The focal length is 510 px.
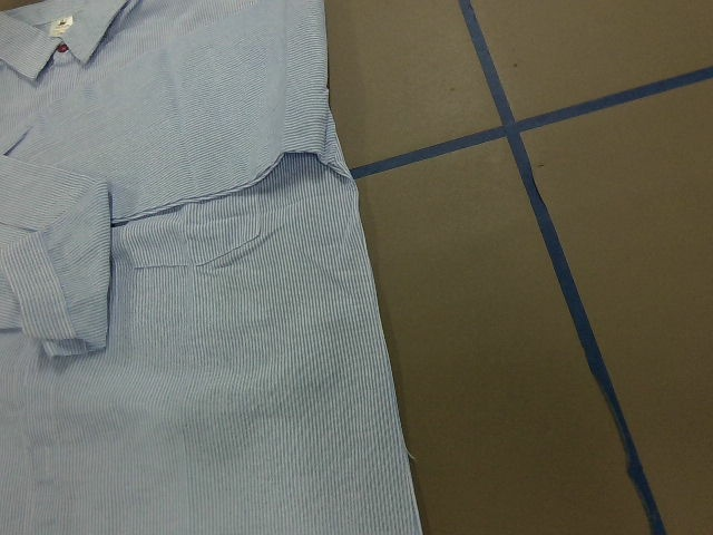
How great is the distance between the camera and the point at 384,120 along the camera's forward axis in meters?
0.43

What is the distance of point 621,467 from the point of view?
31.8 cm

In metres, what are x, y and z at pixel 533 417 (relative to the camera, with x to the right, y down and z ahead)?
(0.114, 0.099, 0.337)

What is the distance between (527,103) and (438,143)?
0.253 ft

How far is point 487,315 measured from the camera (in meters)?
0.36

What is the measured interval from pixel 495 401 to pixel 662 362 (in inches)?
4.30

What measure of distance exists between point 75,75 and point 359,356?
414 millimetres

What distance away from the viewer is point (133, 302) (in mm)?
417

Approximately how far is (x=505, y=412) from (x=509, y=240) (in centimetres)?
12.3

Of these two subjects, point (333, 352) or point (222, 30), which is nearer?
point (333, 352)

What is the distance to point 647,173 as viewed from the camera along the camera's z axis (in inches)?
14.72

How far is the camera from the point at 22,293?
0.40m

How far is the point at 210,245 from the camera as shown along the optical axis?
16.50 inches

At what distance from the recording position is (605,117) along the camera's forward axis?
0.39m

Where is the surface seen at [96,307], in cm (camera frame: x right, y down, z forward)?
(-20.7, 3.3, 40.8)

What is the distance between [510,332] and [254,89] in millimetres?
309

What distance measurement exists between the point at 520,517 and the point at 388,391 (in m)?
0.11

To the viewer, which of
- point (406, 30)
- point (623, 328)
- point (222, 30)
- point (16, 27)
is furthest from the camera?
point (16, 27)

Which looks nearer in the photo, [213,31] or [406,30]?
[406,30]

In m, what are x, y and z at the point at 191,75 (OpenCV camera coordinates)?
(-0.158, -0.181, 0.489)

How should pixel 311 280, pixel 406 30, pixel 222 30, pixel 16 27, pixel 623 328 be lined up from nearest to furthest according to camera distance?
pixel 623 328
pixel 311 280
pixel 406 30
pixel 222 30
pixel 16 27

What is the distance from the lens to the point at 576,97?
15.92 inches

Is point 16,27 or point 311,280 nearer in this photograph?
point 311,280
